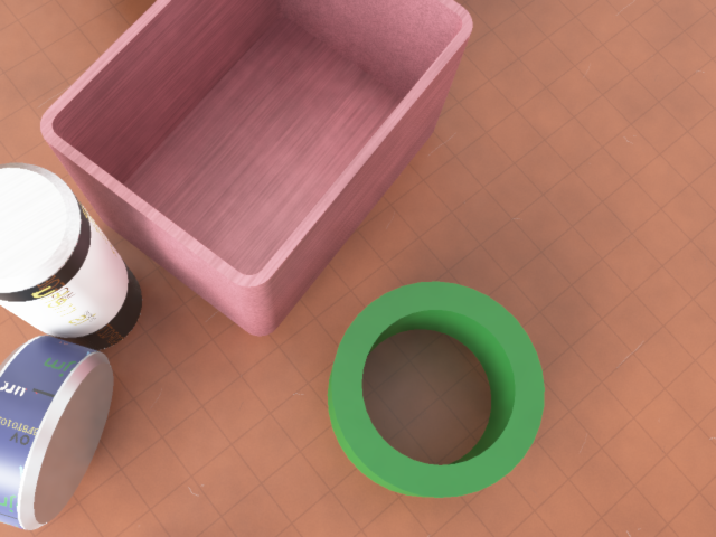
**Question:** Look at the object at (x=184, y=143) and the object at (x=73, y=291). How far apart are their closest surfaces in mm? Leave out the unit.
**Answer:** 12

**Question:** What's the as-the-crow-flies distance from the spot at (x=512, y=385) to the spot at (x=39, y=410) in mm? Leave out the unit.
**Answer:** 219

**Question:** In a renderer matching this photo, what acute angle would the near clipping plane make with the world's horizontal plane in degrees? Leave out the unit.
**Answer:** 17

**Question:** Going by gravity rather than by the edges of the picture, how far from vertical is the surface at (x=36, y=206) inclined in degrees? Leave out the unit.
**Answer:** 90

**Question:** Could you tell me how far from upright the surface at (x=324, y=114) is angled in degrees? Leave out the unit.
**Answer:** 90

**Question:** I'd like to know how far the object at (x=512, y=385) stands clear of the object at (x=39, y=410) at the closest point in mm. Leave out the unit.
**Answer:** 108

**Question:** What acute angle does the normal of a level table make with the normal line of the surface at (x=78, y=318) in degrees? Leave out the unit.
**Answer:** 90

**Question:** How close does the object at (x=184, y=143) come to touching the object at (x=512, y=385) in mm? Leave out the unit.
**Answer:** 35

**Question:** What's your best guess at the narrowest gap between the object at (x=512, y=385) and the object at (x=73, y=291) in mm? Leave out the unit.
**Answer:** 109

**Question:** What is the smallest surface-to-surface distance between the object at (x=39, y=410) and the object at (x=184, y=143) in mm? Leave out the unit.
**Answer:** 56

